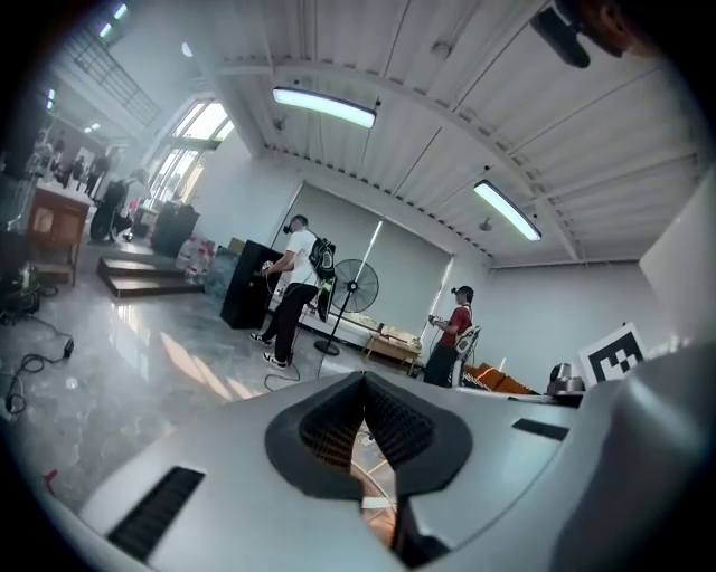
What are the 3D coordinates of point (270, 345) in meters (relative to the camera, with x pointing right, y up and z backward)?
(-1.100, -0.699, -1.822)

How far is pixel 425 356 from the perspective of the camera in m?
3.225

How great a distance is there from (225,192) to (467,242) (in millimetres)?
5246

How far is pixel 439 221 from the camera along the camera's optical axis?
3.193m

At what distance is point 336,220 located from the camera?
3.197m

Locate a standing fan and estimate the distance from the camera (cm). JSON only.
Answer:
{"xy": [351, 284], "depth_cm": 253.0}

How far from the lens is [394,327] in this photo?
11.143 feet

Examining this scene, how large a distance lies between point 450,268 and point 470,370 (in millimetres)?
2119

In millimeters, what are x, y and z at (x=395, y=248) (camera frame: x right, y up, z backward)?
(679, 797, -3353)

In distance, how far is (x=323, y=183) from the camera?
3047 mm

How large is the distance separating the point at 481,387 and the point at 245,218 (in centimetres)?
512.5

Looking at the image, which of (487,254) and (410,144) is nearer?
(410,144)

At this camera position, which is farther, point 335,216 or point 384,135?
point 335,216

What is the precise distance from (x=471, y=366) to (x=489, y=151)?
332.5 centimetres

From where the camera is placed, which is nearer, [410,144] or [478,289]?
[410,144]

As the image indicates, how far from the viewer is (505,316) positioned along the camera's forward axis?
271.7 cm

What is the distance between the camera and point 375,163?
2358 mm

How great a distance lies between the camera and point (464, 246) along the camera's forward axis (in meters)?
3.310
